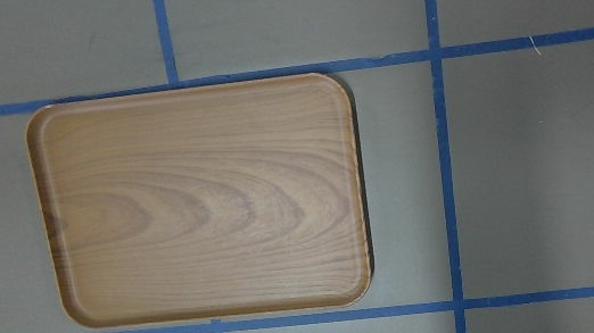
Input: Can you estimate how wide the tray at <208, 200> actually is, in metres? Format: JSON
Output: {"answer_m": 0.313}
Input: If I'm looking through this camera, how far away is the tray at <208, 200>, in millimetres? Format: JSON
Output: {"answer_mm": 506}
